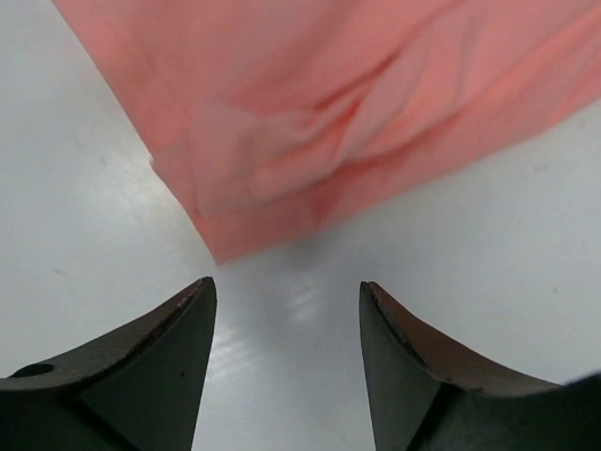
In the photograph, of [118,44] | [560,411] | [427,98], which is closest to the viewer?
[560,411]

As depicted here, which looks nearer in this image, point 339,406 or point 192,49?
point 192,49

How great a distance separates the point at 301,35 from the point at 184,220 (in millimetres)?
119

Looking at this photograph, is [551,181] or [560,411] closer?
[560,411]

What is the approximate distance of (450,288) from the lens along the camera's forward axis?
0.870 ft

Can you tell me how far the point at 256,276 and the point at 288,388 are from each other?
71 millimetres

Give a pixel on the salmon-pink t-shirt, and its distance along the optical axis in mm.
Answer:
(339, 97), 245 mm

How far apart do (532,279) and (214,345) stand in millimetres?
196

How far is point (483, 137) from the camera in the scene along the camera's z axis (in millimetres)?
251

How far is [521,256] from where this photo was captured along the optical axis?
0.881 feet

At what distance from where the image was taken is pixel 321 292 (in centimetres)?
25.7

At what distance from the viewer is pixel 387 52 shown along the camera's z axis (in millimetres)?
246

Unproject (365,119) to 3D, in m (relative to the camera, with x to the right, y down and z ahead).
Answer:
(0.036, -0.058, 0.244)

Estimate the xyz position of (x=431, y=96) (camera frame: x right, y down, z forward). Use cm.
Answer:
(7.3, -7.2, 24.9)

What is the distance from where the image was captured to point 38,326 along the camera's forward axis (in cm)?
24.2

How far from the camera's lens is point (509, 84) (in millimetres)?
255

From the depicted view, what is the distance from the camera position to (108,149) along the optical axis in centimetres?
23.9

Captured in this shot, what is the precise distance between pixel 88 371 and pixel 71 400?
0.014 meters
